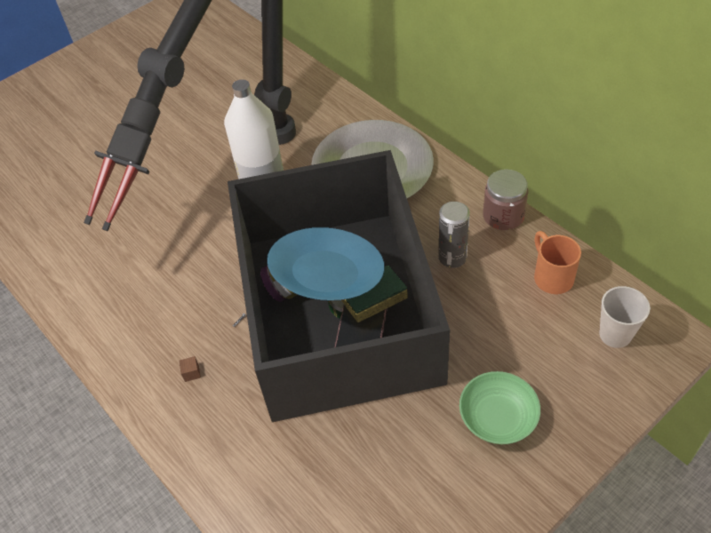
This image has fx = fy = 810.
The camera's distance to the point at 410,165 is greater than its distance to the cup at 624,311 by 0.28 m.
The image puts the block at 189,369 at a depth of 1.38 m.
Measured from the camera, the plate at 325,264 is 1.37 m away.
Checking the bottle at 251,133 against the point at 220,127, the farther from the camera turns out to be the point at 220,127.
